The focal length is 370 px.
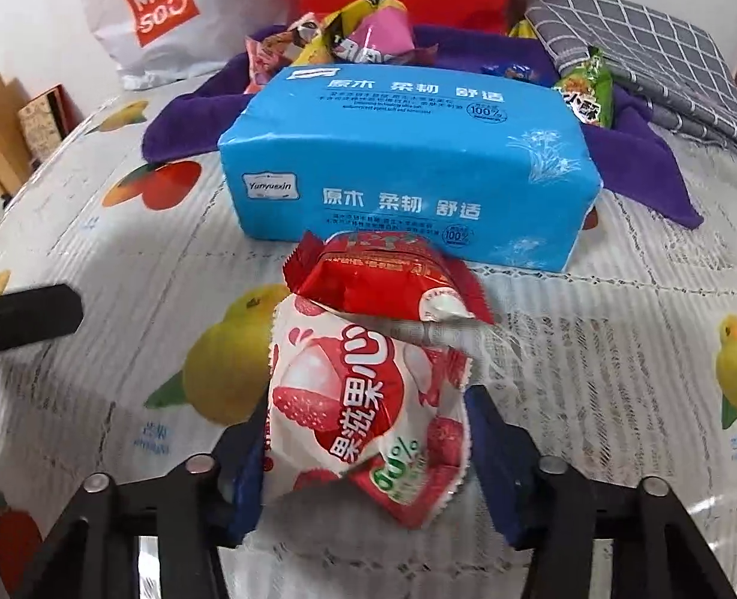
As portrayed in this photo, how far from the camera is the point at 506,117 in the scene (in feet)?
0.415

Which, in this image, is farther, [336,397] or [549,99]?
[549,99]

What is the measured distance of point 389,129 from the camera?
125 millimetres

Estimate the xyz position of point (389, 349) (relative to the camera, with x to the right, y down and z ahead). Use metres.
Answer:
(0.006, 0.014, 0.105)

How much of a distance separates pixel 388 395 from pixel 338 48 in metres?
0.227

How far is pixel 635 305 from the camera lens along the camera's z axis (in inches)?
5.62

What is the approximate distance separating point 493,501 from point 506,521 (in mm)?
11

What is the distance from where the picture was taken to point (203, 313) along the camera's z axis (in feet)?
0.491

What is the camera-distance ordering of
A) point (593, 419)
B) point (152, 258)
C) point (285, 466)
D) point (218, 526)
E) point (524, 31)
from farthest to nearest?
point (524, 31), point (152, 258), point (593, 419), point (285, 466), point (218, 526)

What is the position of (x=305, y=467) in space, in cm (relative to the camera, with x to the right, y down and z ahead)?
(-1.7, 4.5, 9.2)

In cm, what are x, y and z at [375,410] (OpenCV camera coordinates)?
(0.2, 3.0, 9.5)

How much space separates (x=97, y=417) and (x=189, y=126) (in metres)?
0.193

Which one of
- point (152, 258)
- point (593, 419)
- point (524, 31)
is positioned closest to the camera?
point (593, 419)

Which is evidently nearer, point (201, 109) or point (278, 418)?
point (278, 418)

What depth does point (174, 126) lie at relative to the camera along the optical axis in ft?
0.696

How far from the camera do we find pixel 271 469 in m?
0.091

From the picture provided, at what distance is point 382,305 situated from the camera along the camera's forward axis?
13.2 centimetres

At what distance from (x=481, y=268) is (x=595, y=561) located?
129 mm

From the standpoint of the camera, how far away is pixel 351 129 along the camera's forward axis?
12.7 cm

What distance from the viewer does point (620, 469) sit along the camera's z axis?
0.326ft

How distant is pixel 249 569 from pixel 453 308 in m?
0.112

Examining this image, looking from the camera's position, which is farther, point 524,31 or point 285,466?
point 524,31

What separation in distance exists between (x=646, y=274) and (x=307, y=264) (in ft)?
0.554
